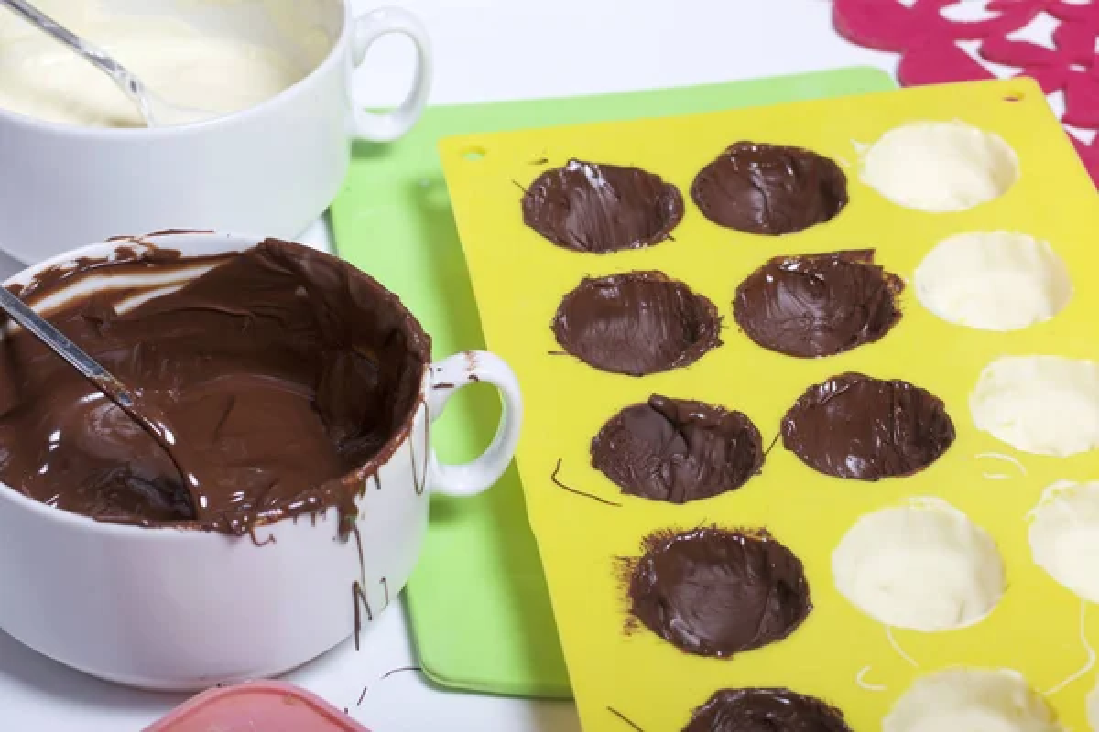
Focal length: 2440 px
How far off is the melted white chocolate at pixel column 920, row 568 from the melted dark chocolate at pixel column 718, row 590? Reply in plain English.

The estimated distance from the melted white chocolate at pixel column 920, row 568 to the melted dark chocolate at pixel column 718, row 590 is 2.1 in.

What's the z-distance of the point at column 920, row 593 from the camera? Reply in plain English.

Along the camera's viewing axis, the point at column 920, row 593 is 24.8 in out.

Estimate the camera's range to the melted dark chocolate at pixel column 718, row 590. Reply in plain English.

From the lens, the melted dark chocolate at pixel column 718, row 590 is about 24.7 in away.

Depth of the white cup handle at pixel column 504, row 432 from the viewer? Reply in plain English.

From the viewpoint of this photo, the white cup handle at pixel column 504, row 432 is 24.6 in away.

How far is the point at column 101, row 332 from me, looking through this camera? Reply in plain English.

The camera depth at the point at column 101, row 332 is 25.3 in.

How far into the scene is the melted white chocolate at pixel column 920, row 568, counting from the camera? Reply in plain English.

Seen from the camera, the melted white chocolate at pixel column 920, row 568 lies at a depth of 25.1 in.

